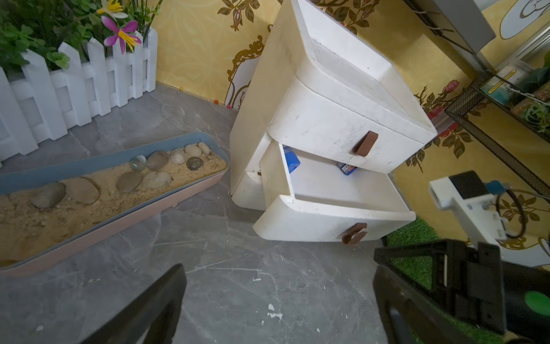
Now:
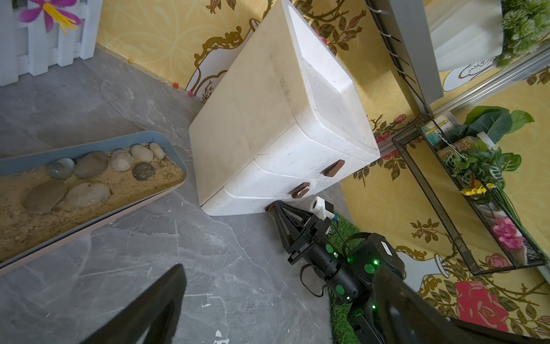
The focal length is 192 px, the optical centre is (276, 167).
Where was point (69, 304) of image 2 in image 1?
[149, 264]
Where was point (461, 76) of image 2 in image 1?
[523, 15]
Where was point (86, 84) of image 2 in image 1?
[152, 108]
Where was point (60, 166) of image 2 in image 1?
[137, 161]
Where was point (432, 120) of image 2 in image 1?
[495, 76]
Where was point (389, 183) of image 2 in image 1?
[453, 162]
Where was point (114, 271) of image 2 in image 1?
[178, 242]
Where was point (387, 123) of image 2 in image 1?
[435, 95]
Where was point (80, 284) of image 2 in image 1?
[156, 250]
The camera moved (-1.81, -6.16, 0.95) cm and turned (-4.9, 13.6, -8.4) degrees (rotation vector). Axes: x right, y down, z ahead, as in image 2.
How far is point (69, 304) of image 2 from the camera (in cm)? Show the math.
Match in image 1: (149, 264)
Lens distortion: small, but non-square pixels can throw off triangulation
Depth ≈ 19.0 cm
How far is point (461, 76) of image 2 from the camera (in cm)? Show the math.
Match in image 1: (523, 15)
Lens distortion: small, but non-square pixels can throw off triangulation
Depth ≈ 60.7 cm
